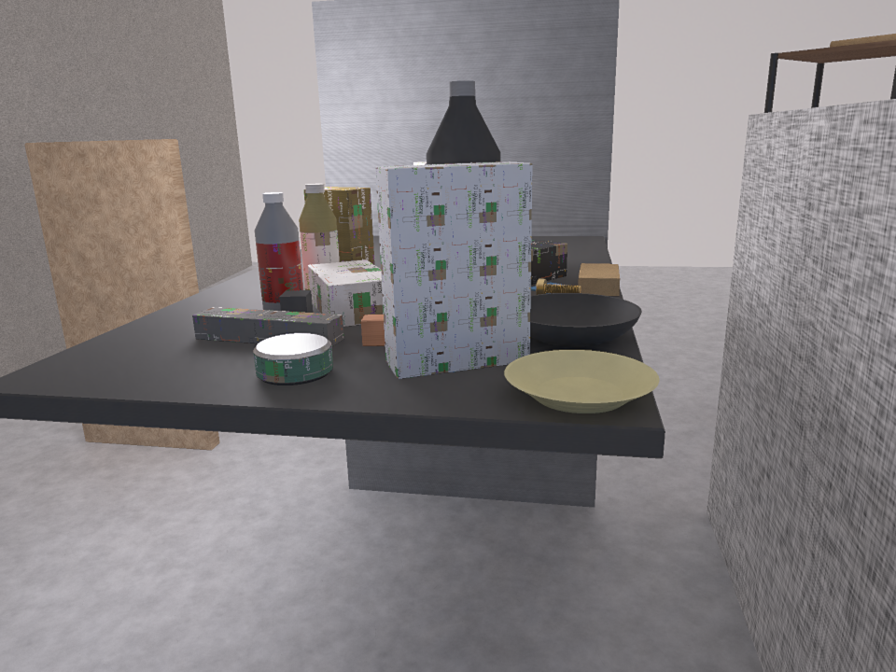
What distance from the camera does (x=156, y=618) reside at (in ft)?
4.880

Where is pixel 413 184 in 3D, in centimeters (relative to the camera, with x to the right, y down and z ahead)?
(-3.4, -15.3, 65.3)

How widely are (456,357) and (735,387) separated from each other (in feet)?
3.641

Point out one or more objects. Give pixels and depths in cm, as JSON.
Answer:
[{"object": "bowl", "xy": [580, 315], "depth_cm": 88.6}]

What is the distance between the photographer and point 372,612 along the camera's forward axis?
1488mm

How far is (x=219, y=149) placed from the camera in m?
5.076

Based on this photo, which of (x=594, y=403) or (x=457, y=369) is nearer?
(x=594, y=403)

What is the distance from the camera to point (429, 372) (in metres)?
0.716

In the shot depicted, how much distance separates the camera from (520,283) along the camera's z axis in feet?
2.357

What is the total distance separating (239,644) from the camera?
55.28 inches

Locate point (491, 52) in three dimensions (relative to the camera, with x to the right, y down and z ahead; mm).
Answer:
(105, -688, 1578)

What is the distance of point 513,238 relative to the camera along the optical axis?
702 mm

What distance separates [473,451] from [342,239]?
970 millimetres

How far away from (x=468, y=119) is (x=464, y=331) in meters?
0.241

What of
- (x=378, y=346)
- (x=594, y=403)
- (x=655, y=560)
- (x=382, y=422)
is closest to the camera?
(x=594, y=403)

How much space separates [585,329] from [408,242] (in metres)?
0.230

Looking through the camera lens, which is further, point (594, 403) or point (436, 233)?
point (436, 233)

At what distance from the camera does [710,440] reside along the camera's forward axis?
2.279 meters
